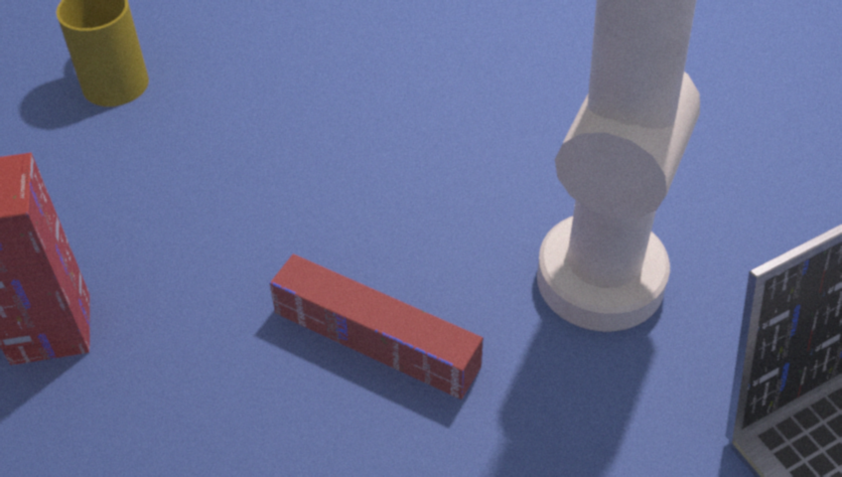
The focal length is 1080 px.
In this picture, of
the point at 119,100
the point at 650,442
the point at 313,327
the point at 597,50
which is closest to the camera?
the point at 597,50

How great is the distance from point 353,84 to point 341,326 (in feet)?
1.126

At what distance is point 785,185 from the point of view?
1.076m

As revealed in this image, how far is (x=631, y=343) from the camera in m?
0.957

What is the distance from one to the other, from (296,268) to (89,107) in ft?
1.180

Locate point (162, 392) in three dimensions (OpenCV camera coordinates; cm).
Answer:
(-22.3, 13.3, 92.9)

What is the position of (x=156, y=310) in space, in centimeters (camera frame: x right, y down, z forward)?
(-24.2, 6.6, 98.5)

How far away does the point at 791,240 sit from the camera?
3.380 feet

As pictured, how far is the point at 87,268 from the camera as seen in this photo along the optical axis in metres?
1.016

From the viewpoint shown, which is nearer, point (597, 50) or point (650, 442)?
point (597, 50)

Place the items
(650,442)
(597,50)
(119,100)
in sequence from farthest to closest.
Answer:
(119,100) → (650,442) → (597,50)

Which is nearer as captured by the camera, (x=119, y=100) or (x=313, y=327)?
(x=313, y=327)

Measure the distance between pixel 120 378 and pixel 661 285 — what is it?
0.483 metres

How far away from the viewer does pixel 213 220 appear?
1054mm

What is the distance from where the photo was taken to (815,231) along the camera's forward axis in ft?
3.405

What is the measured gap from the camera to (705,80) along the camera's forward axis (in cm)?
117.5

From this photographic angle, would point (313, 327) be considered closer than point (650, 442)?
No

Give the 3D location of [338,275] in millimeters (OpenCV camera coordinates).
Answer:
(-73, 33, 949)

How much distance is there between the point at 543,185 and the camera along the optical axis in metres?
1.079

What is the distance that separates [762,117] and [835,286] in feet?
1.179

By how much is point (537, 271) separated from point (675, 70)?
0.924 feet

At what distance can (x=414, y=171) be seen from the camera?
1.093m

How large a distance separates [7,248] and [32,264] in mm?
26
